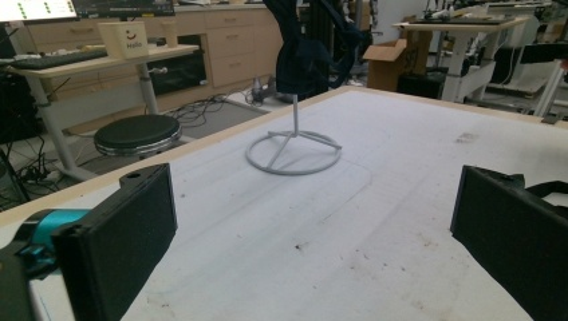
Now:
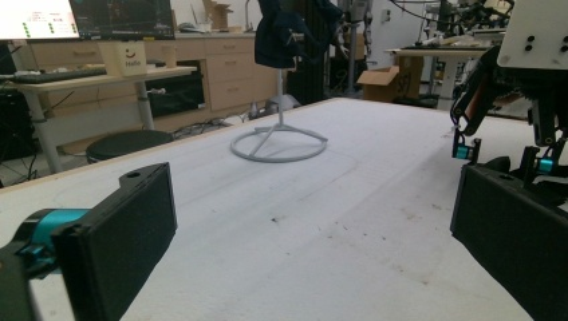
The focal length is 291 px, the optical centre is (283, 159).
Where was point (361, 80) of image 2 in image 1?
[366, 56]
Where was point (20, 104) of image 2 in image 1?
[22, 85]
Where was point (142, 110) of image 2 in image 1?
[145, 90]
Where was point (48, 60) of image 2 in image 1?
[45, 39]
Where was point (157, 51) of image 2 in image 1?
[157, 28]
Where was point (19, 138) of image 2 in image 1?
[22, 120]
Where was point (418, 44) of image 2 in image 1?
[427, 17]
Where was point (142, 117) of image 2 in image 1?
[145, 97]
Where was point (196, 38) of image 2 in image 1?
[195, 11]
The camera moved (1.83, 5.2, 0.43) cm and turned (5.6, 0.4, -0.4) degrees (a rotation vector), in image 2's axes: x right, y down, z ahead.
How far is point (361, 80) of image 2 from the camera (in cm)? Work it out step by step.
Match in image 1: (366, 56)
Lens distortion: small
Without the rotation = (366, 56) rotated by (-5.6, -0.4, 0.4) degrees = (362, 88)
Parallax in y = 88 - 80 = 8 px, too small to triangulate
Depth by eye: about 223.0 cm
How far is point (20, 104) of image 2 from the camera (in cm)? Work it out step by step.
Match in image 1: (22, 85)
Lens distortion: small
Without the rotation = (22, 85) rotated by (-5.6, -0.4, 0.4) degrees = (24, 112)
Parallax in y = 112 - 104 = 8 px, too small to triangulate
Depth by eye: about 194.4 cm
